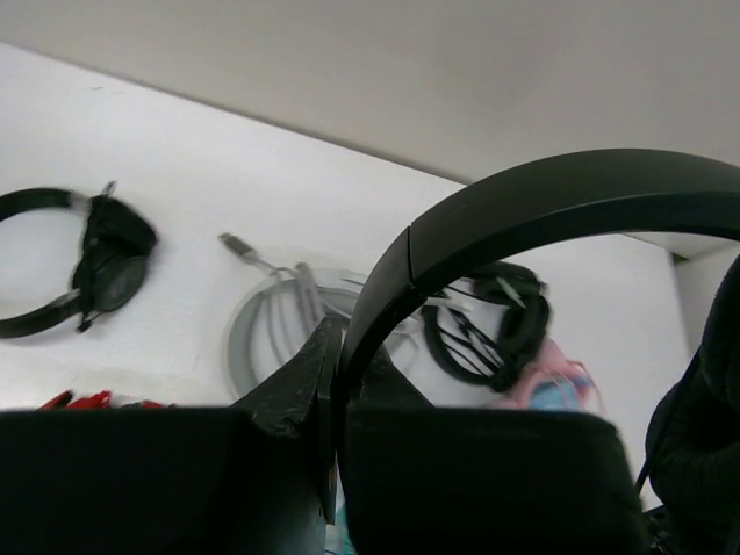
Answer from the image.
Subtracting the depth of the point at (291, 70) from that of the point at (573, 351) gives 16.3 cm.
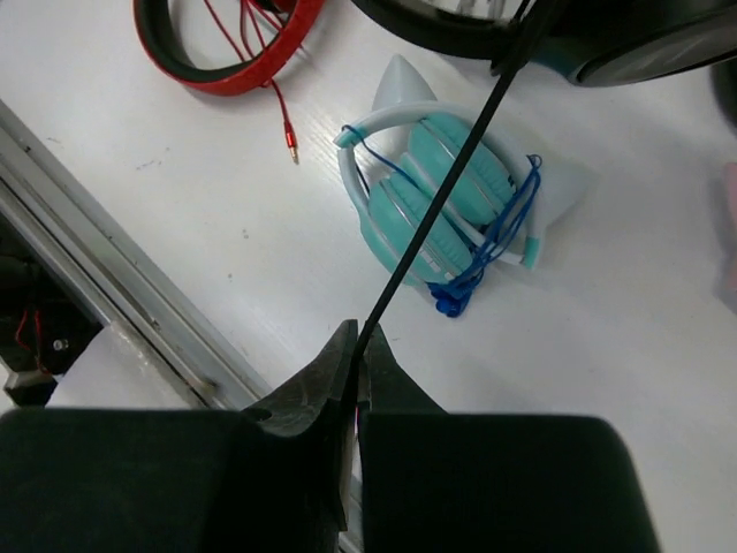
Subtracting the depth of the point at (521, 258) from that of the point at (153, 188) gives 11.3 cm.
